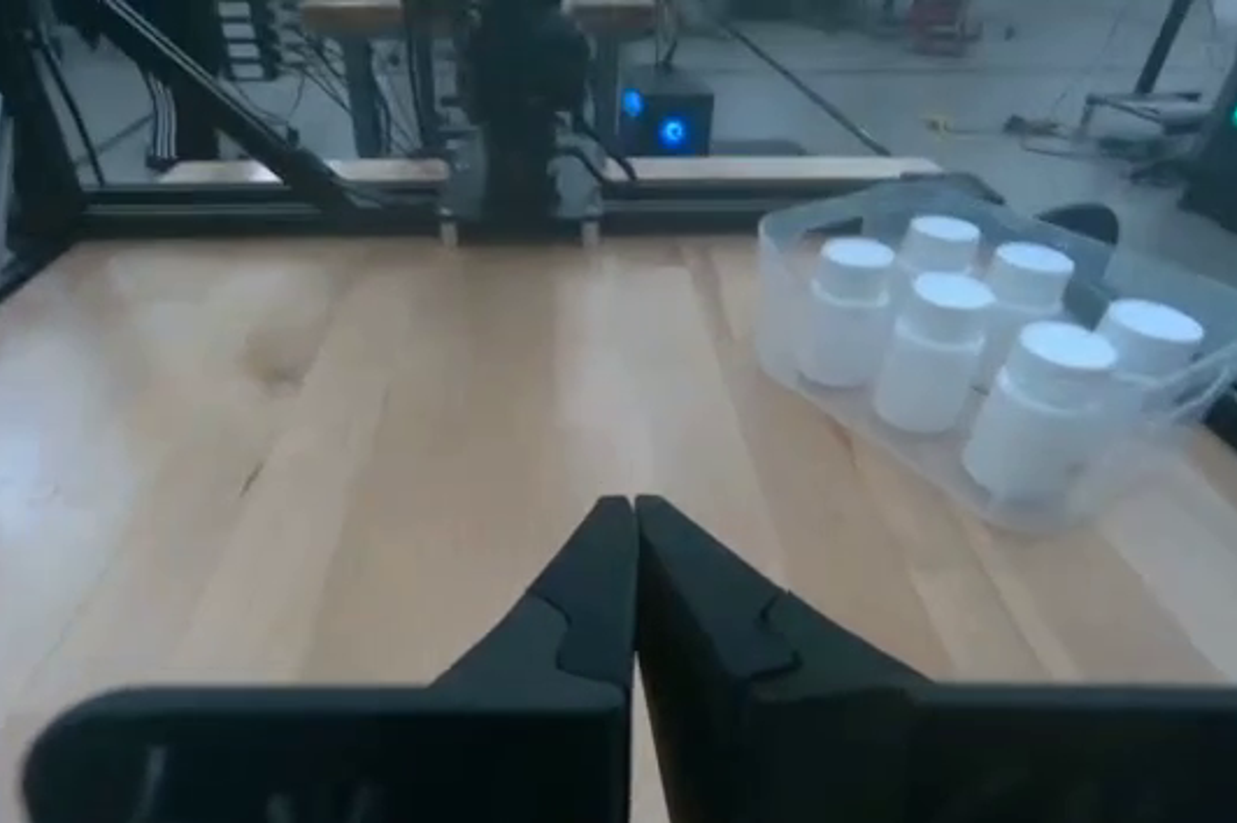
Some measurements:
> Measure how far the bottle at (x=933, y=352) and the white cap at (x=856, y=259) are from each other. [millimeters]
Around 61 millimeters
